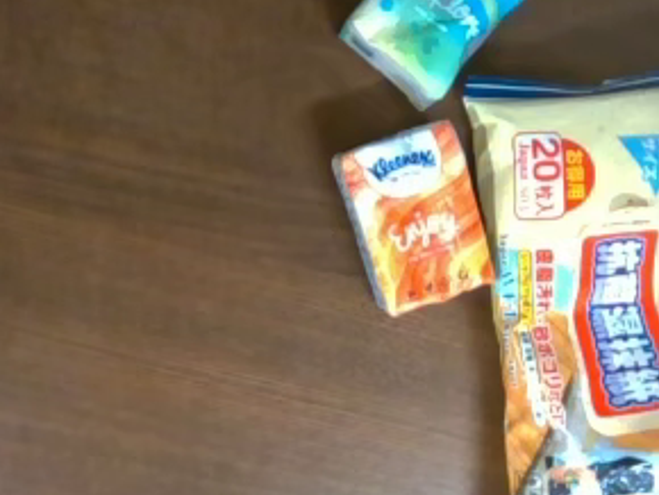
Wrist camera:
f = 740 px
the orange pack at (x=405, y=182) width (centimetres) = 5.3
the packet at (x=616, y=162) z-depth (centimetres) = 31.9
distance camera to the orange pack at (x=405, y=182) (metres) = 0.311
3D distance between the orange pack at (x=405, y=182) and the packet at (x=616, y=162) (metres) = 0.094
